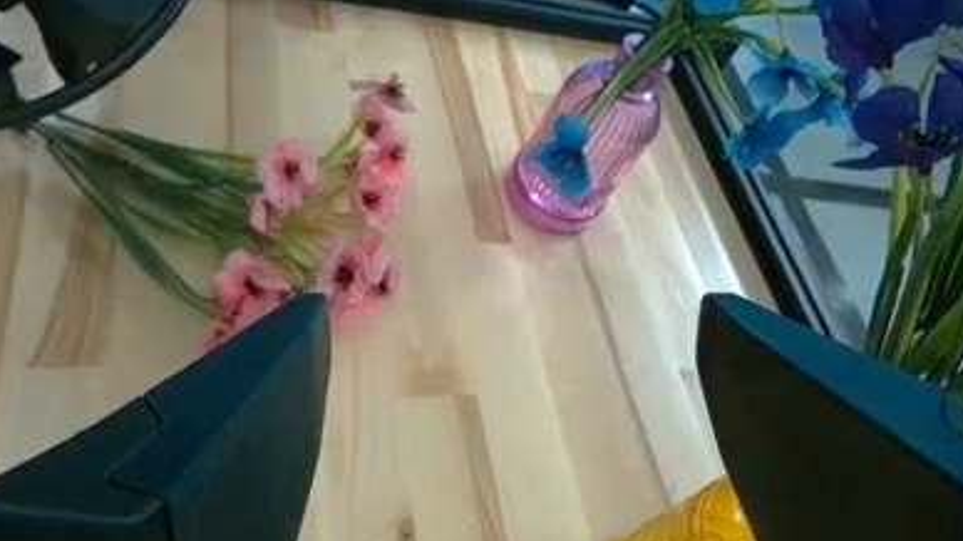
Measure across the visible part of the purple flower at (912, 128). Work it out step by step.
Real span ≈ 2.1 cm
Edges: (896, 88), (929, 168)
Span in the image = √((929 - 896)² + (168 - 88)²) = 87 px
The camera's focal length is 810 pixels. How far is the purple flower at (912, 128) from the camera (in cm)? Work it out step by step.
Distance from the camera = focal length × real span / span in the image = 810 × 2.1 / 87 = 19.6 cm
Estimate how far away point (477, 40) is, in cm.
60.3
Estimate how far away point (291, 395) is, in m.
0.084
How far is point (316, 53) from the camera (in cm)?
53.6
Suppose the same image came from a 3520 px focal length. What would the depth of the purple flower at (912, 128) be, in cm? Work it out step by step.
Distance from the camera = focal length × real span / span in the image = 3520 × 2.1 / 87 = 85.0 cm
